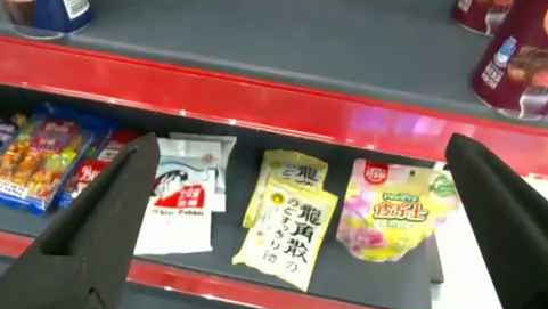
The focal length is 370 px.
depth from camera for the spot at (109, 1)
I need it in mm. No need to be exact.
Somewhere near 363 mm.
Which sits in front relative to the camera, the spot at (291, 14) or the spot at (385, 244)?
Closer: the spot at (291, 14)
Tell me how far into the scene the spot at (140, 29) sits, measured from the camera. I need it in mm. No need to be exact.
Approximately 329 mm.
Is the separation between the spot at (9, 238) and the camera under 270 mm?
no
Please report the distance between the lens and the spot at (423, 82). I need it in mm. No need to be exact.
Close to 305 mm.
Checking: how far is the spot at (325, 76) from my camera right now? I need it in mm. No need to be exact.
It's 299 mm away.
